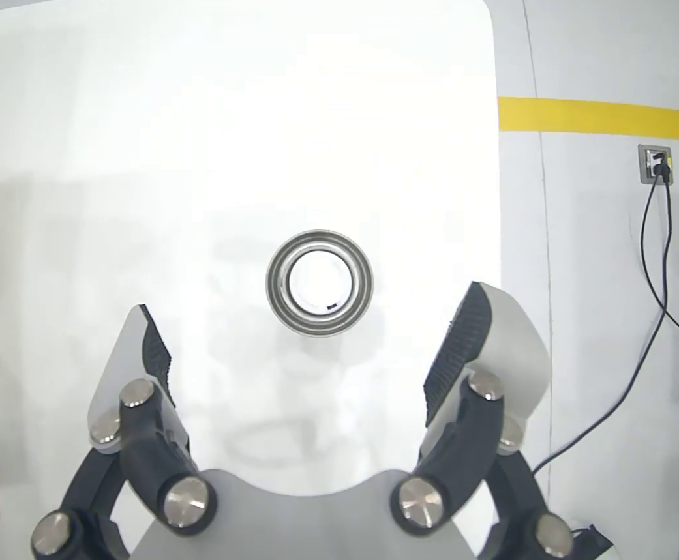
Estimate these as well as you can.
Query: Estimate the camera's range to the surface at column 558, row 456. [metres]
Result: 0.85 m
Query: For the log: distance between the surface at column 558, row 456 and the white table at column 238, row 92? [metres]
Result: 1.10 m
Query: What's the camera depth reading for the white table at column 238, row 92? [metres]
Result: 0.21 m
Query: Out of the surface at column 574, row 421 and the surface at column 427, row 42, which is closer in?
Result: the surface at column 427, row 42
Query: How far does the camera sit from the surface at column 216, row 172? [metres]
Result: 0.21 m
Query: Can you tell how far the surface at column 266, row 322 is from the camera? [metres]
Result: 0.22 m
